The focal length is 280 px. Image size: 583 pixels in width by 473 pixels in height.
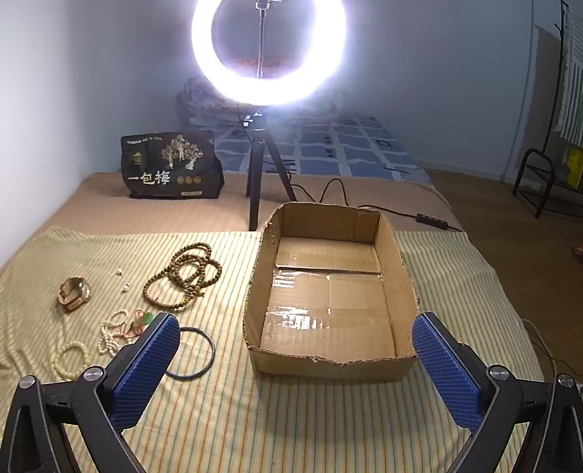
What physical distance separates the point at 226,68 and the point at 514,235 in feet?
4.804

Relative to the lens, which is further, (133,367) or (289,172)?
(289,172)

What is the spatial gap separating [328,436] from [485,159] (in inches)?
82.56

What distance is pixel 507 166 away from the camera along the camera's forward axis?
62.46 inches

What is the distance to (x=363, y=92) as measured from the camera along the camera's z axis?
1.496 meters

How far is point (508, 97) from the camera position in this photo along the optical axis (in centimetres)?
129.1

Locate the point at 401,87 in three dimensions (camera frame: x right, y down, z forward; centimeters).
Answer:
(68.0, -92.1, 144.2)

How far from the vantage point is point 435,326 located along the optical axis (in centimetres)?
8.8

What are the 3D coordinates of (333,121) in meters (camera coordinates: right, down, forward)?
(0.211, -0.579, 1.298)

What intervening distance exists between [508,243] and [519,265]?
17.4 centimetres

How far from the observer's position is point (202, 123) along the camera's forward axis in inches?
46.01

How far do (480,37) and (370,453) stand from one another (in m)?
2.079

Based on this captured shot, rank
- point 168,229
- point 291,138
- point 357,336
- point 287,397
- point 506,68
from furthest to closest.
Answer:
point 506,68 > point 291,138 > point 168,229 > point 357,336 > point 287,397

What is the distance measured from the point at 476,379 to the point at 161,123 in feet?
4.115

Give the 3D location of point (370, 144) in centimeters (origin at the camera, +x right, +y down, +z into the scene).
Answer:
(30.9, -36.3, 101.7)

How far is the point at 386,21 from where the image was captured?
3.940 ft

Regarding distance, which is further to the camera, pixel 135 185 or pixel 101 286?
pixel 135 185

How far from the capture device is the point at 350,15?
1.212 m

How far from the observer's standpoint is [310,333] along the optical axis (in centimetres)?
30.4

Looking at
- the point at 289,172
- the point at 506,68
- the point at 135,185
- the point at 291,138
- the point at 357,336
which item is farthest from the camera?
the point at 506,68

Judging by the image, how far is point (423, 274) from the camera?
388mm

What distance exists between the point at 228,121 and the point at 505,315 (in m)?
1.230

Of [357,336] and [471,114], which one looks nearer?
[357,336]
